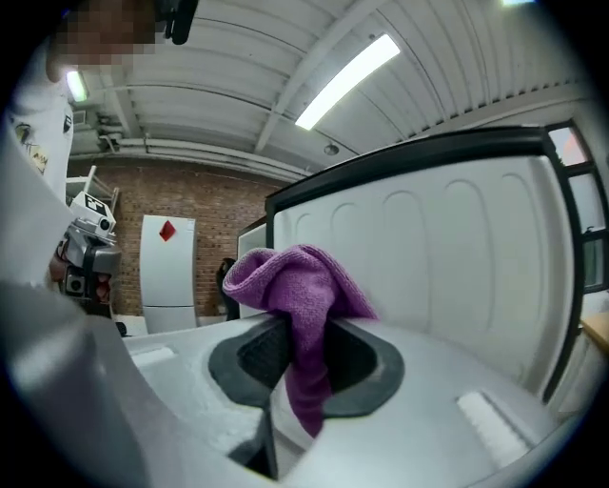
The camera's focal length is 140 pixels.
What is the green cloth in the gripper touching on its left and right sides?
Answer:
The cloth is purple, and it's between dark gripper jaws.
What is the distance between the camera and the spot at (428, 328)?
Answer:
91 mm
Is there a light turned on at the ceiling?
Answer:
Yes, a long light on the ceiling is glowing.
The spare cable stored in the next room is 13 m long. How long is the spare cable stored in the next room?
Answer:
The spare cable is 13 m long.
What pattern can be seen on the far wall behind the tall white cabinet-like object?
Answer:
The far wall has a brick pattern.
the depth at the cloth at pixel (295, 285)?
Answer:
88 mm
